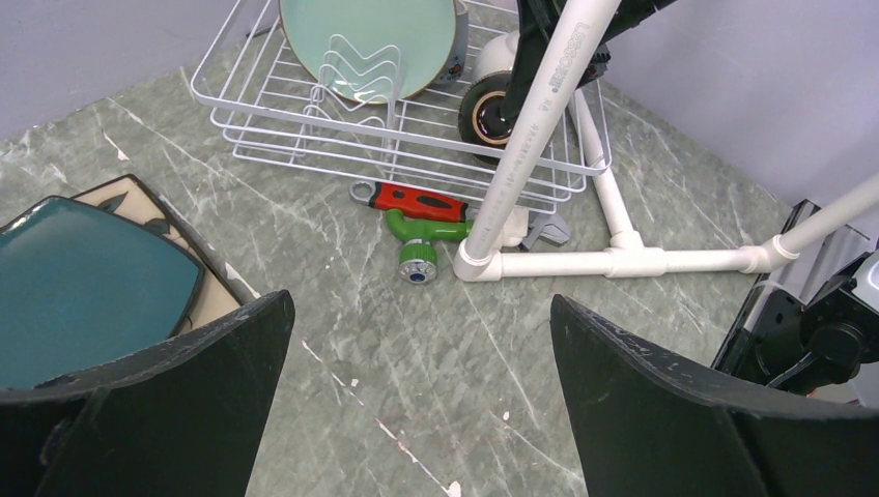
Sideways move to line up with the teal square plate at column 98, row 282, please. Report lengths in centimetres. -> I'd say 29.1 centimetres left.
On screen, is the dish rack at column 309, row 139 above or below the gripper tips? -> In the photo, the dish rack at column 309, row 139 is above the gripper tips.
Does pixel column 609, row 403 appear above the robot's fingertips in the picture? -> No.
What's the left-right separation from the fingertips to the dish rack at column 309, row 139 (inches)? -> It comes to 5.5 inches left.
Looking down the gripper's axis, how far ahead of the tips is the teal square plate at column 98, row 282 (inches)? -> 5.5 inches along the approach axis.
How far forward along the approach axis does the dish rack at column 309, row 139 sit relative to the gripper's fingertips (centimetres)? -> About 32.3 centimetres, forward only.
